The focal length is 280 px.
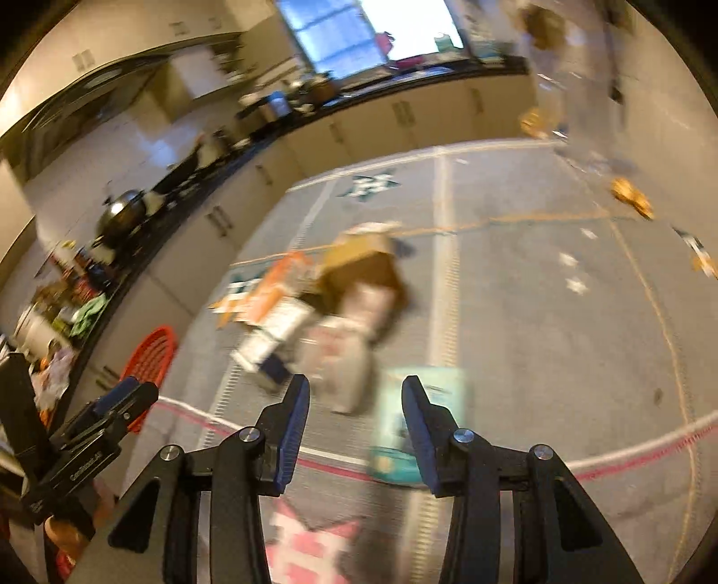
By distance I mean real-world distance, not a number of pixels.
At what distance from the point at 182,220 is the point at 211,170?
66.4 cm

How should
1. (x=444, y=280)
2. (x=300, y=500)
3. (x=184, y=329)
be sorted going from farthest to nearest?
(x=184, y=329)
(x=444, y=280)
(x=300, y=500)

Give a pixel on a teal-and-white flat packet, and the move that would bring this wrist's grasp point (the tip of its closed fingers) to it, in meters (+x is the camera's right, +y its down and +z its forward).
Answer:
(390, 419), offset (0.022, 0.032, 0.031)

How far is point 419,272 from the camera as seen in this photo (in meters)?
0.255

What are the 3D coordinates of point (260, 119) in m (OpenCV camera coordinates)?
(-0.565, -1.147, 1.290)

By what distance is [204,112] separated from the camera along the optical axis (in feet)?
4.487

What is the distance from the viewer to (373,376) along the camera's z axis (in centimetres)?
20.5

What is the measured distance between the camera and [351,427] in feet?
0.604

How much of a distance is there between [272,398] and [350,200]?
0.321 meters

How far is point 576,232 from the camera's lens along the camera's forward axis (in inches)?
7.99

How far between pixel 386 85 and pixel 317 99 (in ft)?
1.799

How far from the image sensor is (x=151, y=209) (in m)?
1.145

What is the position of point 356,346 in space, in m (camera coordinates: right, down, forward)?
(0.001, 0.024, 0.187)

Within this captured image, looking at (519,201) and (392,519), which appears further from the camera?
(519,201)

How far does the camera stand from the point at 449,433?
0.256ft

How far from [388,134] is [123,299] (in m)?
1.436

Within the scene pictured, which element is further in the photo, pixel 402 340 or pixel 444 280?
pixel 444 280

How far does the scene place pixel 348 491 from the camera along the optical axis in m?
0.154
